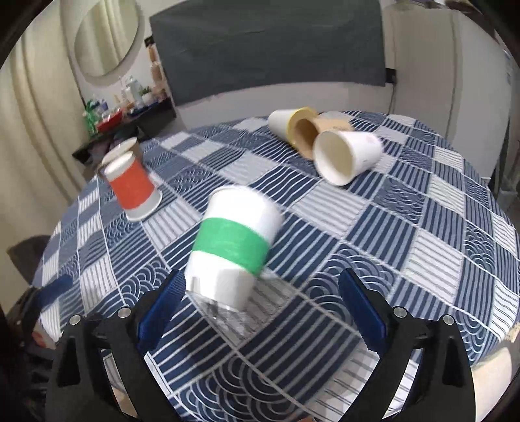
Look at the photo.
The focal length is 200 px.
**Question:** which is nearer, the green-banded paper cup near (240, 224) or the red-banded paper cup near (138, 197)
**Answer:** The green-banded paper cup is nearer.

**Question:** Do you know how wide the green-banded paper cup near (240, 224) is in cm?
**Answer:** I'd say 5.8 cm.

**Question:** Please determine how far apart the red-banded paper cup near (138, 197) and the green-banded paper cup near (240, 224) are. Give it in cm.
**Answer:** ~20.1 cm

